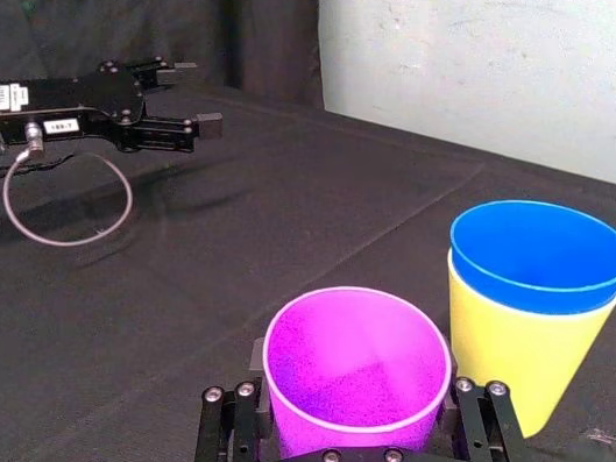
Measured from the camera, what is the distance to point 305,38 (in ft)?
2.78

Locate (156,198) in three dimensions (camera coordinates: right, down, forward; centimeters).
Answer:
(-14.4, -3.1, 44.4)

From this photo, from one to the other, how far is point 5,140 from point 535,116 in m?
0.68

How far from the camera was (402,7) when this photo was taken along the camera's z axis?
80.5 cm

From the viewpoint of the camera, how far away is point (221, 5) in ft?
2.69

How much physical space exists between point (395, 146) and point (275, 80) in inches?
17.62

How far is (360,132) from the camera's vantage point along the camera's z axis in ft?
1.86

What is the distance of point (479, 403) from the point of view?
15.1 cm

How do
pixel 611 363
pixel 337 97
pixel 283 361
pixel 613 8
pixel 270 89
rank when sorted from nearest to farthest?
pixel 283 361 < pixel 611 363 < pixel 613 8 < pixel 270 89 < pixel 337 97

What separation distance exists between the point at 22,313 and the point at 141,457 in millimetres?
158

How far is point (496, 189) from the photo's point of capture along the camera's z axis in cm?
41.1

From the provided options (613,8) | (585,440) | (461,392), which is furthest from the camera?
(613,8)

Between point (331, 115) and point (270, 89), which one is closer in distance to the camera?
point (331, 115)

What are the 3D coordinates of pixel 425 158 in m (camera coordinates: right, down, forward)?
(0.123, -0.076, 0.481)

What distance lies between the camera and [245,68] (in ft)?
2.94

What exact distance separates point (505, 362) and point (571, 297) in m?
0.04

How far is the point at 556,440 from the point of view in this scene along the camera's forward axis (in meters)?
0.20

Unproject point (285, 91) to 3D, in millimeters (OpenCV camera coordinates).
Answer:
(-42, -268, 893)

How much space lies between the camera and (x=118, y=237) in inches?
15.10

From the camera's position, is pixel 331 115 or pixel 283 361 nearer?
pixel 283 361

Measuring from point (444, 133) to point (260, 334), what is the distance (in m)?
0.67

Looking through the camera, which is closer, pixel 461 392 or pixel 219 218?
pixel 461 392

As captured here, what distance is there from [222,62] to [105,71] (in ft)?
1.74
